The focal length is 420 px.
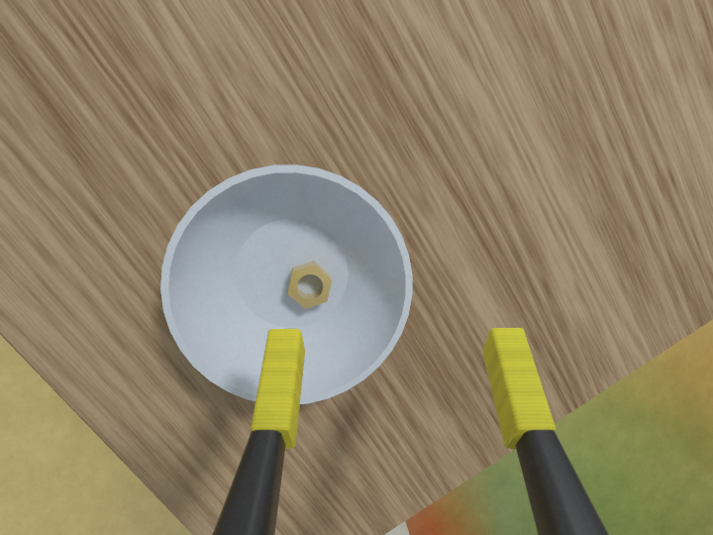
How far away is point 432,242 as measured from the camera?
8.54 inches

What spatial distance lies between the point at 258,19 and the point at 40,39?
9.1 cm

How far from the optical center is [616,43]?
0.686 feet

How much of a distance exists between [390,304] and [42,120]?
17.3cm

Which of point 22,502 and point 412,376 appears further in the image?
point 22,502

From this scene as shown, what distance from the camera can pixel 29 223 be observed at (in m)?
0.19

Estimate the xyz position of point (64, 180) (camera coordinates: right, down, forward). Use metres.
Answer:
(-0.131, -0.039, 0.186)

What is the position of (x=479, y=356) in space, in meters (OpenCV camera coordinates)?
(0.070, 0.050, 0.235)

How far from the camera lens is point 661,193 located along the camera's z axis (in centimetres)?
23.0

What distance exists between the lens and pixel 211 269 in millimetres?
192

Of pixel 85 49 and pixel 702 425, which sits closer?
pixel 85 49

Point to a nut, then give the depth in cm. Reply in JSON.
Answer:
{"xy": [314, 296], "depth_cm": 20.3}

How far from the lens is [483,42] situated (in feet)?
0.66

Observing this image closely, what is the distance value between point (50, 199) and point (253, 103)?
0.331 feet

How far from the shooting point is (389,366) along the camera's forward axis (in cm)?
22.8

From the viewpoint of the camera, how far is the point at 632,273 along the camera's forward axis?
238 millimetres

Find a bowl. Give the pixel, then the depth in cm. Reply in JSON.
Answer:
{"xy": [254, 264], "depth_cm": 20.2}

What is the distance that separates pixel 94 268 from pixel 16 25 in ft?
0.34

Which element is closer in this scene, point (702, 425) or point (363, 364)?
point (363, 364)
